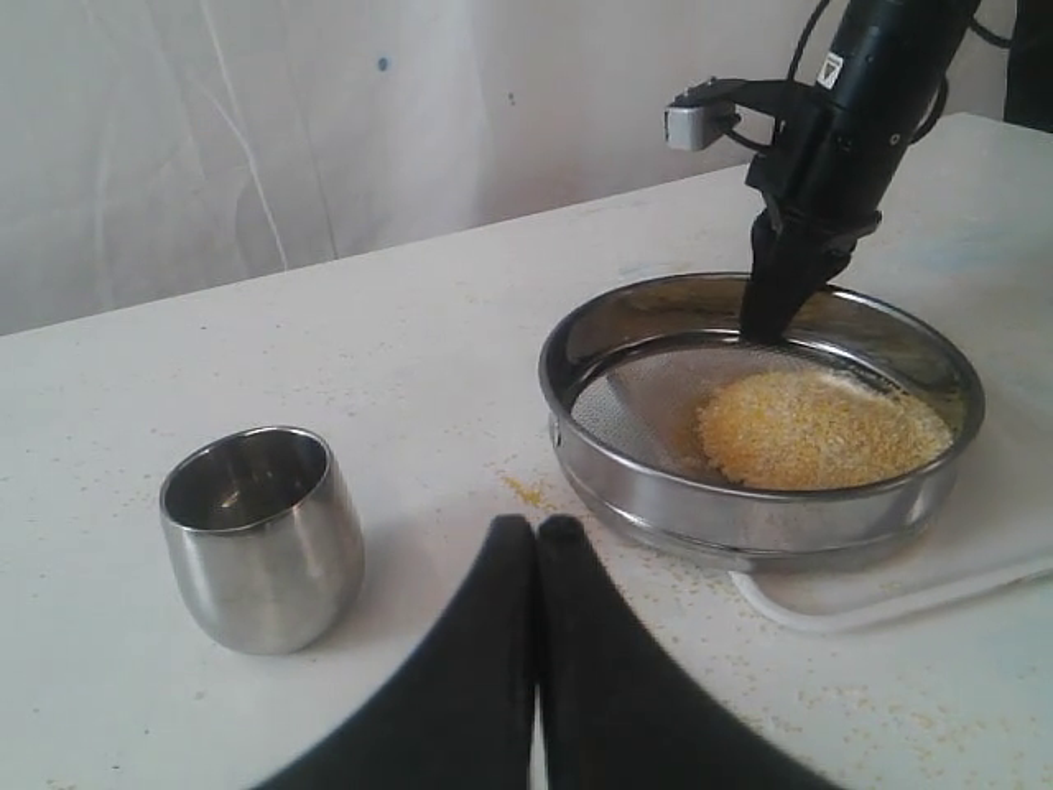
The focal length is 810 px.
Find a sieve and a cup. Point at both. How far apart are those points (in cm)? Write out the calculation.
Sieve: pixel (741, 501), depth ≈ 33.7 cm
Cup: pixel (260, 535), depth ≈ 30.6 cm
Difference in the image plane ≈ 18.9 cm
Depth difference = 33.7 - 30.6 = 3.1 cm
Total distance = √(difference in the image plane² + depth difference²) = √(18.9² + 3.1²) = 19.2 cm
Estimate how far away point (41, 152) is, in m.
0.68
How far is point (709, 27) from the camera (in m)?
0.81
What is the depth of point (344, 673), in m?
0.33
